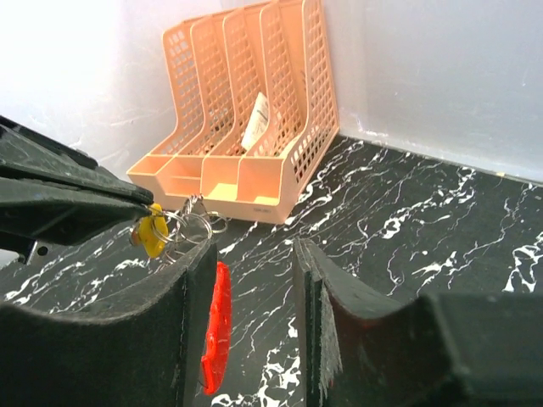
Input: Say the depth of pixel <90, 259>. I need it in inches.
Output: Around 24.2 inches.
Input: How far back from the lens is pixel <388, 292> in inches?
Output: Around 15.8 inches.
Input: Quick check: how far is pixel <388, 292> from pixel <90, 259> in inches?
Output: Around 20.6 inches.
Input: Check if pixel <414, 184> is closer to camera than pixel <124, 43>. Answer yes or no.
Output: Yes.
